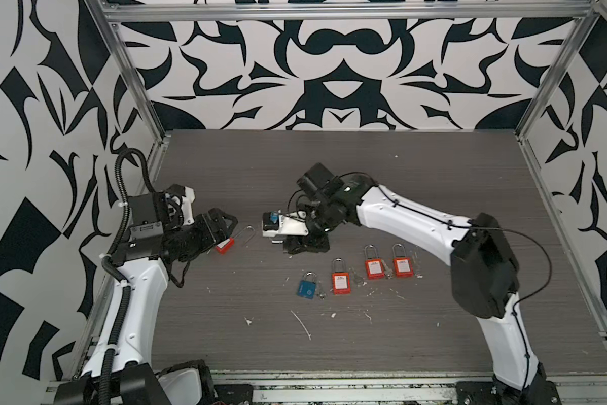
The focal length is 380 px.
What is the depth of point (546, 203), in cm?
112.3
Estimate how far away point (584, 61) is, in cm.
101.8
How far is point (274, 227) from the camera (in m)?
0.75
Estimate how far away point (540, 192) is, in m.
1.14
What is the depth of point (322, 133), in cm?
127.0
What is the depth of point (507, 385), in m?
0.65
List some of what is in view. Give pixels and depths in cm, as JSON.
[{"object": "blue padlock", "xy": [307, 289], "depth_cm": 89.8}, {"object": "aluminium base rail", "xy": [279, 402], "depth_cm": 76.6}]
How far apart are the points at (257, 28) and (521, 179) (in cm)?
87.4
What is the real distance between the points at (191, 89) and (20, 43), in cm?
47.9
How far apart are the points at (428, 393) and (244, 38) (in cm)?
95.1
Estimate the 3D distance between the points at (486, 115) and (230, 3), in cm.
84.7
